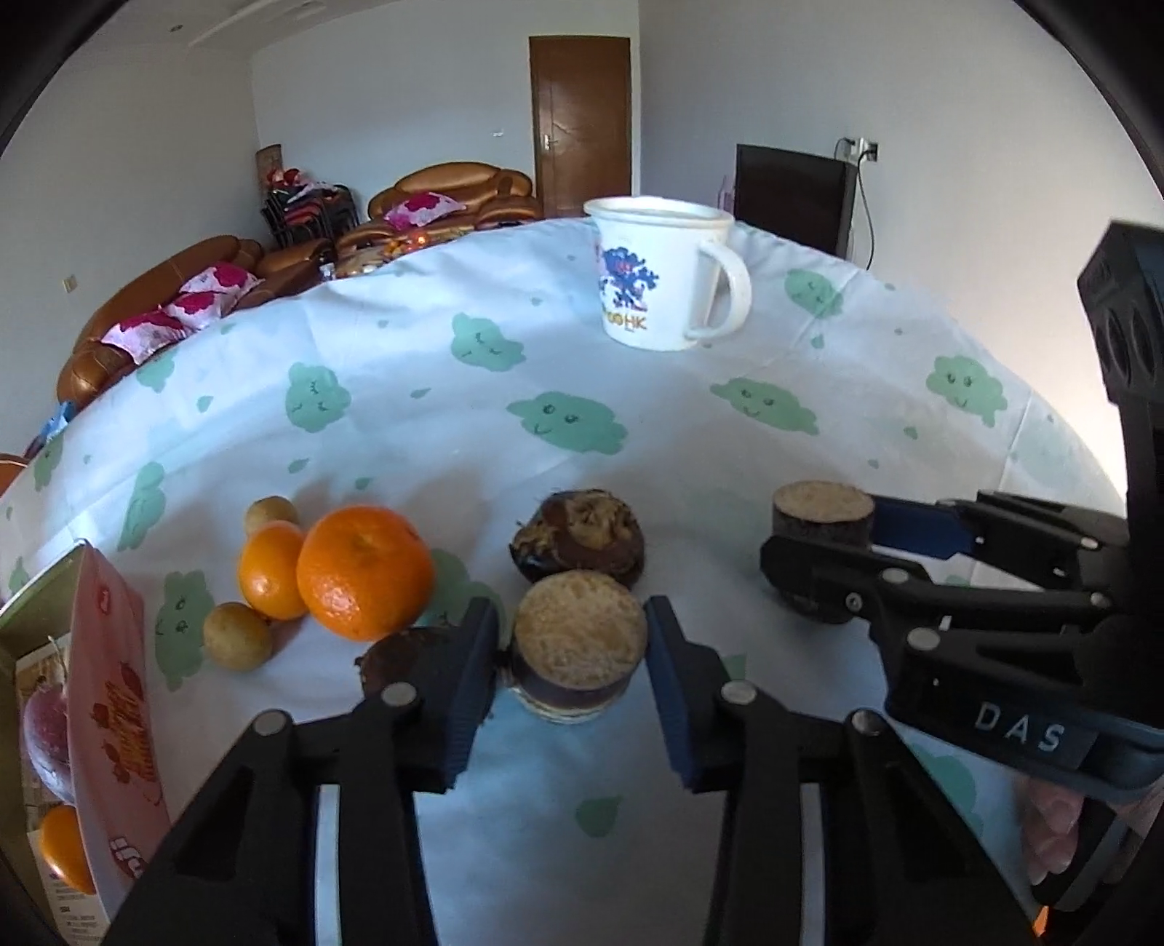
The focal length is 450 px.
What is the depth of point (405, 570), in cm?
13.2
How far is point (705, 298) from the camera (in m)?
0.26
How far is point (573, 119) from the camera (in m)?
2.89
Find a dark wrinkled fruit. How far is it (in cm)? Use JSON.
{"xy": [580, 530], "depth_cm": 14.4}
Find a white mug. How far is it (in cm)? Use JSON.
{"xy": [664, 251], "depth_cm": 23.1}
